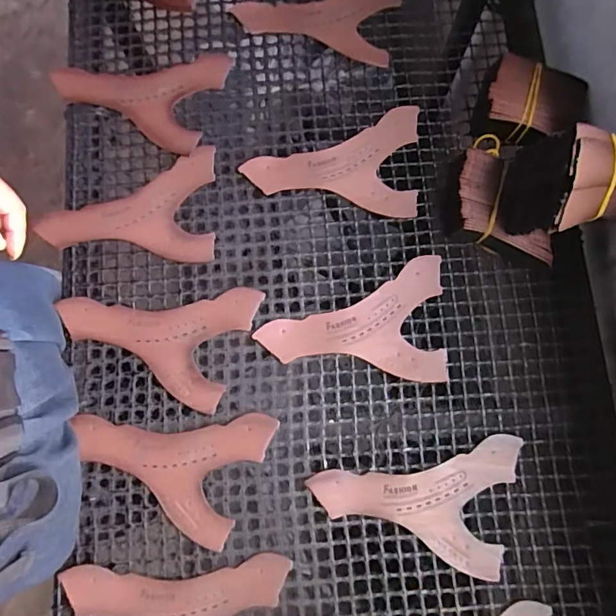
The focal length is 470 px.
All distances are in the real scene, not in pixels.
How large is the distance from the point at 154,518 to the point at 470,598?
12.96 inches

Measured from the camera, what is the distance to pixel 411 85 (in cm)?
59.1

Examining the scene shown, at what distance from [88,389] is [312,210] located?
32.2 centimetres

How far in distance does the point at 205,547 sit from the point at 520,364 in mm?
385

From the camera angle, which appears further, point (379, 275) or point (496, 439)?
point (379, 275)

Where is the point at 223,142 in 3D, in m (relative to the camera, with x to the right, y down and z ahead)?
(-0.102, -0.201, 0.573)

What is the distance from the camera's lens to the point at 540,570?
1.554 ft

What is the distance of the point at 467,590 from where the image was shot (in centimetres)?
47.1

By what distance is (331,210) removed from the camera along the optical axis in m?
0.558

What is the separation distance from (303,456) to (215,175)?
33.7 cm

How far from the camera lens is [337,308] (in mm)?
535

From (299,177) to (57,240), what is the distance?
289 mm

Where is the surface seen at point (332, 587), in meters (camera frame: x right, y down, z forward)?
(0.024, 0.282, 0.477)

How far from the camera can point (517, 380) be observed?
512 millimetres

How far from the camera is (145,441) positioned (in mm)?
503

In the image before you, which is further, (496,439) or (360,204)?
(360,204)

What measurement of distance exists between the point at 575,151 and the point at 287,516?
1.429 feet

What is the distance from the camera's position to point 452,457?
49.3cm

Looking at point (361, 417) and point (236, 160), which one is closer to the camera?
point (361, 417)

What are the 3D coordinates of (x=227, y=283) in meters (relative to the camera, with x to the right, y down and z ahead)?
(-0.092, -0.028, 0.540)

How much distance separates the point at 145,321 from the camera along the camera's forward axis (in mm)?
527
